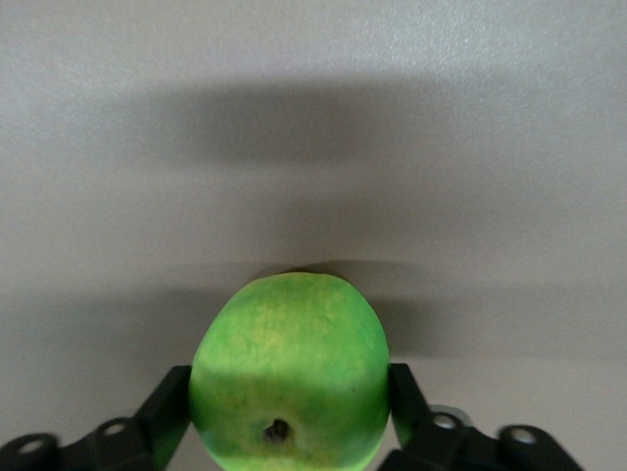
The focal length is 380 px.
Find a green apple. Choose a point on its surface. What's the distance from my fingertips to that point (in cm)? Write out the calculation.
Where the fingertips would meet: at (290, 375), depth ≈ 16.4 cm
Green apple: at (288, 382), depth ≈ 11.9 cm
Ahead = object depth − fingertip depth = 11.9 − 16.4 = -4.5 cm
Right of the fingertips ≈ 0.2 cm
Down from the fingertips ≈ -1.4 cm
Straight-line distance = √(ahead² + right² + down²) = √((-4.5)² + 0.2² + (-1.4)²) = 4.7 cm
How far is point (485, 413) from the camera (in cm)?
19.0
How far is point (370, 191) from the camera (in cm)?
15.8
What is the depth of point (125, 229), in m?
0.181
